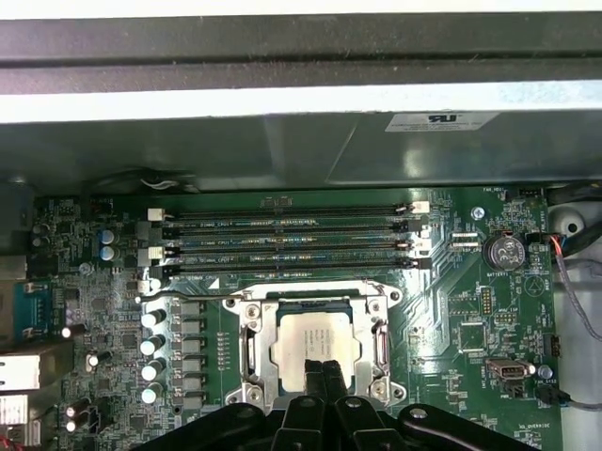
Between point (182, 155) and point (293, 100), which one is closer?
point (293, 100)

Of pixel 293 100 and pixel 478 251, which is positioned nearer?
pixel 293 100

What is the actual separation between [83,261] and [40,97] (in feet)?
0.556

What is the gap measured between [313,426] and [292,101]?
80mm

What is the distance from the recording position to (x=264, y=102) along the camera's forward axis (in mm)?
68

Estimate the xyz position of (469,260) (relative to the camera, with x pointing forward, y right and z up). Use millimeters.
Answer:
(219, 99, -18)

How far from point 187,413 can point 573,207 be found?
10.65 inches

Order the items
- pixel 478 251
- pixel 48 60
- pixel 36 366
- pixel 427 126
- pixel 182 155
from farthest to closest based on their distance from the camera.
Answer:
pixel 478 251
pixel 36 366
pixel 182 155
pixel 427 126
pixel 48 60

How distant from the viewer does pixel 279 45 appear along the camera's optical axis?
0.067 metres

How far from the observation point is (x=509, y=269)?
21.3 centimetres

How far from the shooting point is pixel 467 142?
0.442ft

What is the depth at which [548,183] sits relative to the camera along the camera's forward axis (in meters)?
0.220

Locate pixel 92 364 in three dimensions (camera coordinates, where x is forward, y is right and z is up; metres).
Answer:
(0.198, -0.112, -0.072)

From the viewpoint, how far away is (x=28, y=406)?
18.2 cm

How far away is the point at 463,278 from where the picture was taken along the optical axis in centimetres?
21.8

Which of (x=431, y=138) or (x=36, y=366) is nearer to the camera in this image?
(x=431, y=138)

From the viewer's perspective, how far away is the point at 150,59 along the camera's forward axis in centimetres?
6.7

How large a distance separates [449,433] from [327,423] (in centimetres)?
3.2

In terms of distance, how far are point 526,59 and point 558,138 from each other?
0.263 ft

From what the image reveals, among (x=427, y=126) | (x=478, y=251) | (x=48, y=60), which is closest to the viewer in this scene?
(x=48, y=60)

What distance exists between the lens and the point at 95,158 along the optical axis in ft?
0.479

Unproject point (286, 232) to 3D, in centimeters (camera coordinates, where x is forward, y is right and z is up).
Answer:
(21.4, -0.9, -0.1)

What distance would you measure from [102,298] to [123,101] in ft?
0.575
